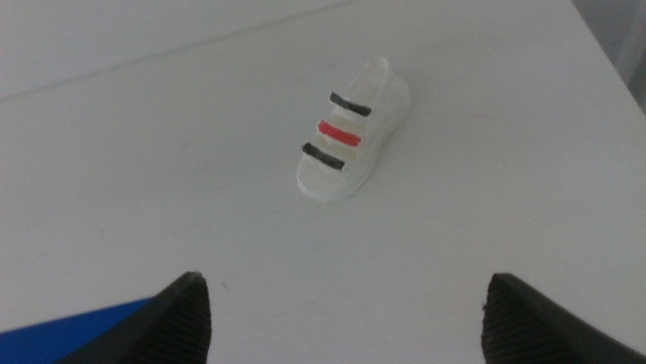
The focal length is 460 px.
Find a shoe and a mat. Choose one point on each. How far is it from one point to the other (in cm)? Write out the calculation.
Shoe: at (353, 129), depth ≈ 34.8 cm
Mat: at (81, 329), depth ≈ 36.1 cm
Offset in the image plane ≈ 26.4 cm
Depth offset = 36.1 - 34.8 = 1.3 cm
Straight-line distance = sqrt(offset in the image plane^2 + depth offset^2) = sqrt(26.4^2 + 1.3^2) = 26.4 cm
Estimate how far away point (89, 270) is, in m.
0.390
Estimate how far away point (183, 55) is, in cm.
52.2
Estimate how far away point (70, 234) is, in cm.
41.7
